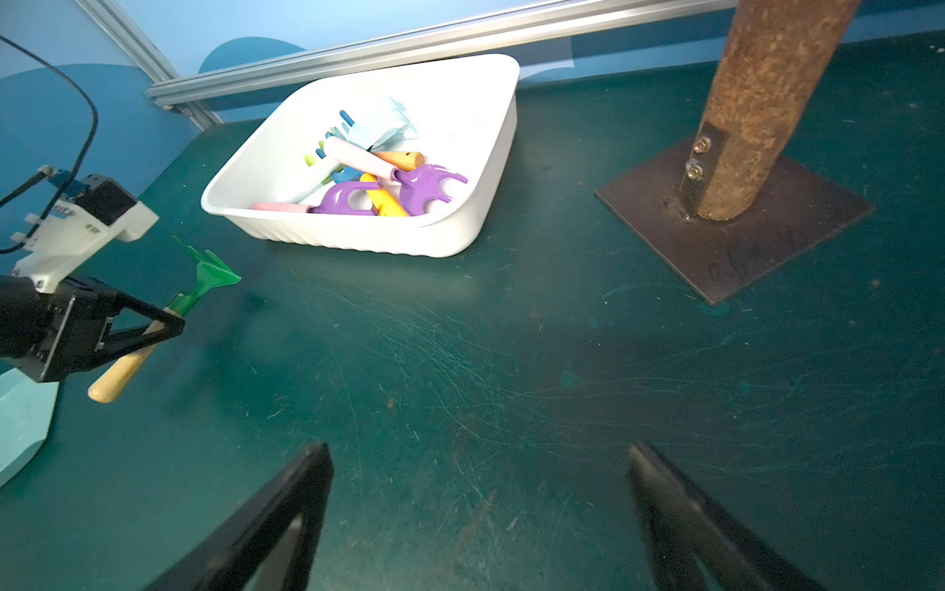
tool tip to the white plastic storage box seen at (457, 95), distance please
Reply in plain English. From the fingertips, the distance to the white plastic storage box seen at (457, 95) comes to 43.7 centimeters.
